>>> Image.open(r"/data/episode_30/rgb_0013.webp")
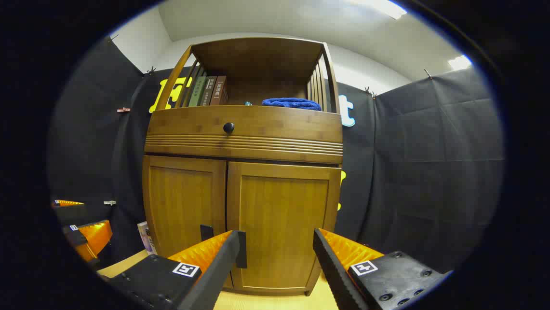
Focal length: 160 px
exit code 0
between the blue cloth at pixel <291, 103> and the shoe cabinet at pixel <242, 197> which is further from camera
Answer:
blue cloth
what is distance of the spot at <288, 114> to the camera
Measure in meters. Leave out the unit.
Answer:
0.370
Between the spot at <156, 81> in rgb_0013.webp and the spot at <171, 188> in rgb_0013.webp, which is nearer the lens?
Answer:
spot at <171, 188> in rgb_0013.webp
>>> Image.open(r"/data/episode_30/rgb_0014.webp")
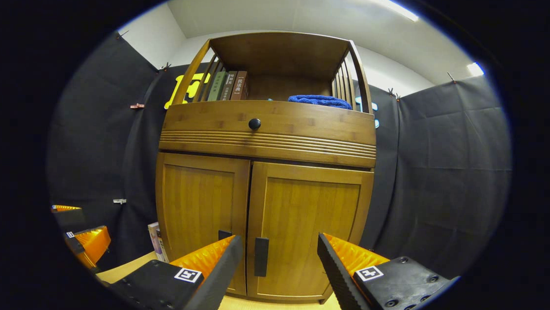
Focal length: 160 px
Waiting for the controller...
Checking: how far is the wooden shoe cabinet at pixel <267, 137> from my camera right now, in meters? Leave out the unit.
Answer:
0.338
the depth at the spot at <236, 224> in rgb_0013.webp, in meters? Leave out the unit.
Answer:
0.333
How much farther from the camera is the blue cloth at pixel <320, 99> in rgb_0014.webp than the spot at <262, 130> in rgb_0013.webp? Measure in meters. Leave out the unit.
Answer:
0.061
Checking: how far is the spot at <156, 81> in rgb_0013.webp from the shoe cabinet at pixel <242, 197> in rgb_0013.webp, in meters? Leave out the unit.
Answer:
1.029
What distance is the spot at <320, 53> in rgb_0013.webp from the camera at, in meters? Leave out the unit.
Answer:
0.481
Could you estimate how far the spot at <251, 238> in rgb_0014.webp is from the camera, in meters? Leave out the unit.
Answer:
0.313
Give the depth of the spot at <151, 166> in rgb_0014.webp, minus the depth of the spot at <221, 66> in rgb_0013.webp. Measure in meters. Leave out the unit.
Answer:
0.171
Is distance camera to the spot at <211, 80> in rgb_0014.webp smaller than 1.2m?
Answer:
yes
